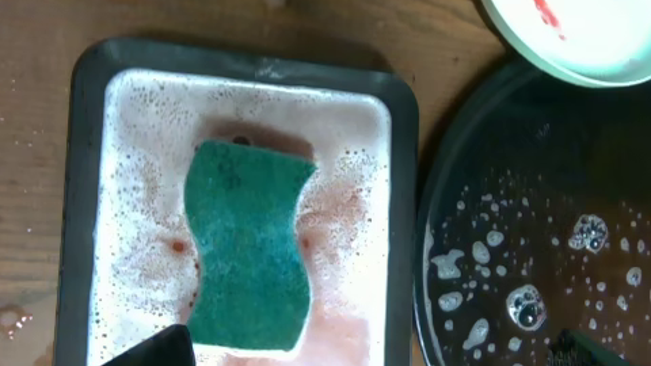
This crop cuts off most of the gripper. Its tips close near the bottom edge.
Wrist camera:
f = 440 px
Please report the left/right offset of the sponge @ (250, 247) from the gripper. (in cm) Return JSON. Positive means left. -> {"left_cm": 6.9}
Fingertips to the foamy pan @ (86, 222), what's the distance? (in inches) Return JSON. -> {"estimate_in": 8.5}
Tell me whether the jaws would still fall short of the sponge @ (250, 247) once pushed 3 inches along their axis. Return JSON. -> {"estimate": true}
